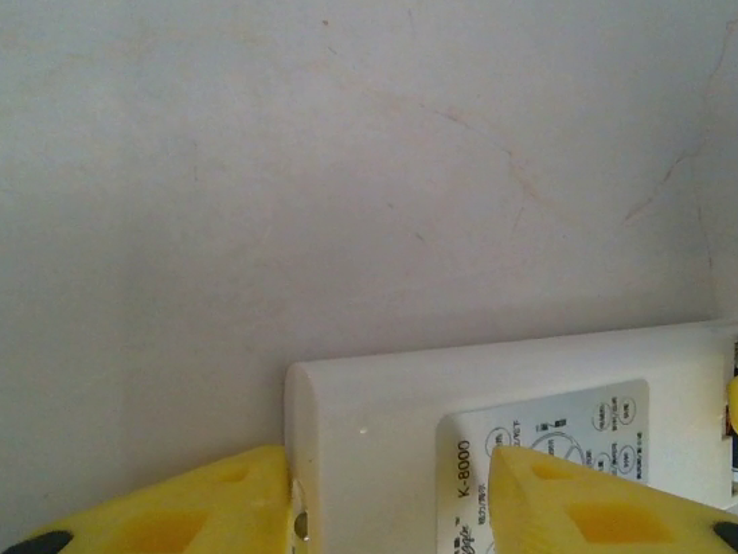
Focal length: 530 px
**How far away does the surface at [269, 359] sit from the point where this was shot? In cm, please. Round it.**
9 cm

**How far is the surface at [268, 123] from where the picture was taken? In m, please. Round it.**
0.09 m

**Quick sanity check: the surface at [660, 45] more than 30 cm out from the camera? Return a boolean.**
False

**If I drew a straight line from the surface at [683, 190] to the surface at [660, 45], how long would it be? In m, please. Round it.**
0.04 m

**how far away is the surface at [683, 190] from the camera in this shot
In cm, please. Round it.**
15 cm

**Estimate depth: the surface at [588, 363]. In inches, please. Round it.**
4 in

